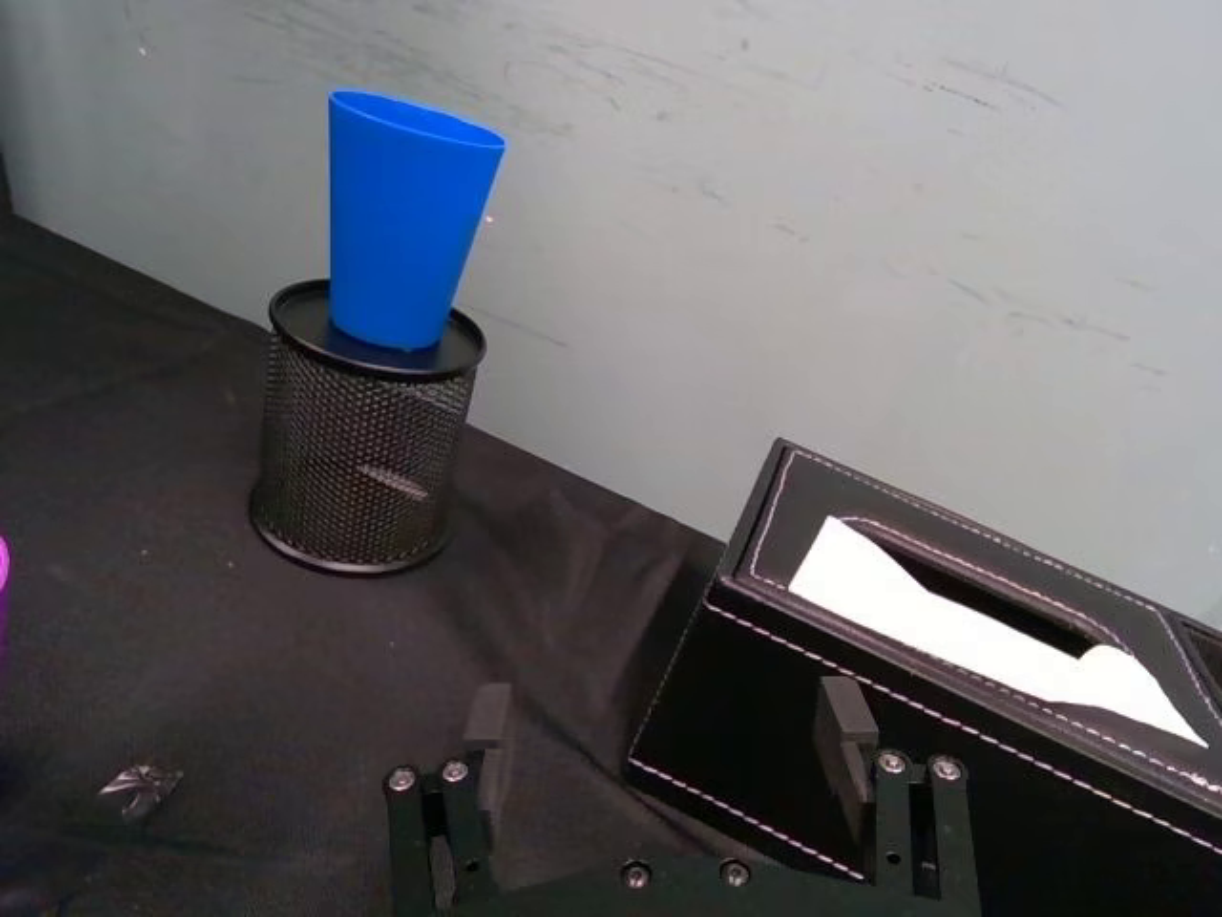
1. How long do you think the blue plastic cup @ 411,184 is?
I'd say 9.5 cm.
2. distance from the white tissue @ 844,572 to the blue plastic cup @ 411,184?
Around 19.6 cm.
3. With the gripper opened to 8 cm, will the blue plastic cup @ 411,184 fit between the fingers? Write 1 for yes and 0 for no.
1
